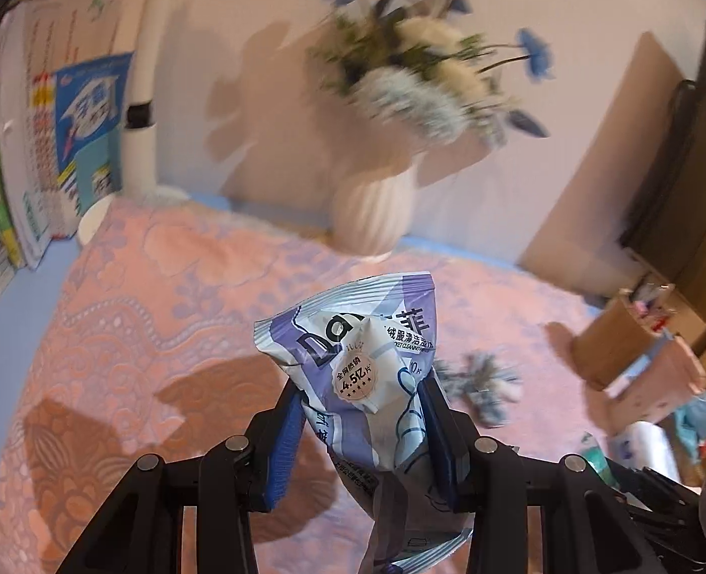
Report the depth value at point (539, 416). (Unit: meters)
0.259 m.
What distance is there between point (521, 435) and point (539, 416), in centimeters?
4.1 cm.
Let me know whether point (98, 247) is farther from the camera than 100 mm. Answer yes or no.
Yes.
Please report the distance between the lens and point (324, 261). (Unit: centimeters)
33.6 cm.
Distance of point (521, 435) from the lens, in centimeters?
23.7 cm.
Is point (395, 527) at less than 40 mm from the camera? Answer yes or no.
No.
